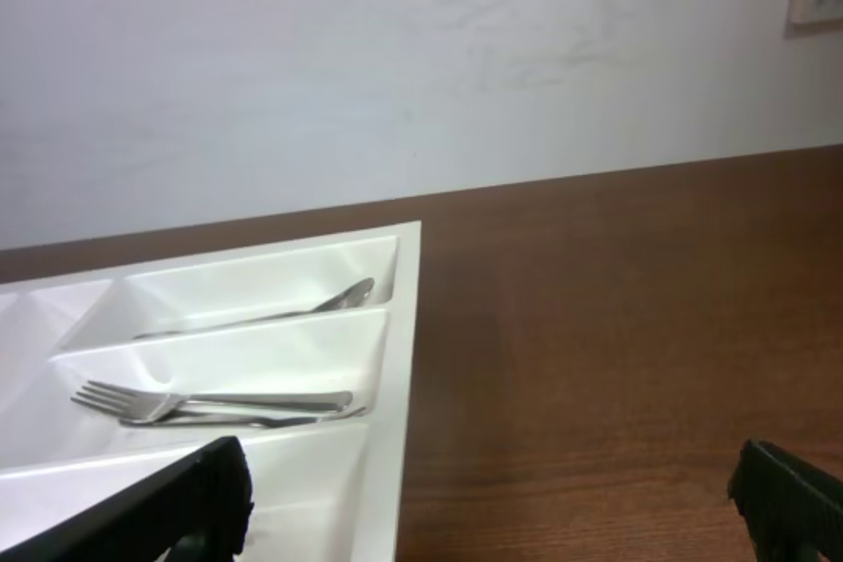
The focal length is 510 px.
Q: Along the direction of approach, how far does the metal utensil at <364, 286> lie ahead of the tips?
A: 322 mm
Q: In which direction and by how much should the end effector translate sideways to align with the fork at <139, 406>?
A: left by 252 mm
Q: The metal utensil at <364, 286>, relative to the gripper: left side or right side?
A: left
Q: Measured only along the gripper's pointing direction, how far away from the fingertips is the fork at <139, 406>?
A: 215 mm
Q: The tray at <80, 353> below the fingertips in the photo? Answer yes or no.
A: no
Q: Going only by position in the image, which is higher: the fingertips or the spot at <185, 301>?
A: the spot at <185, 301>
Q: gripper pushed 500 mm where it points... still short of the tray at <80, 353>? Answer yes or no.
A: no
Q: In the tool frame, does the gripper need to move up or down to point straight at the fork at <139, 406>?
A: down
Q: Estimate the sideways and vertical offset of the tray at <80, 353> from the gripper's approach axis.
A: left by 291 mm, then down by 124 mm
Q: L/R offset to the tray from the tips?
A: left by 291 mm
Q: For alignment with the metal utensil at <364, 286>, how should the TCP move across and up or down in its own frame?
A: left by 111 mm, then down by 116 mm
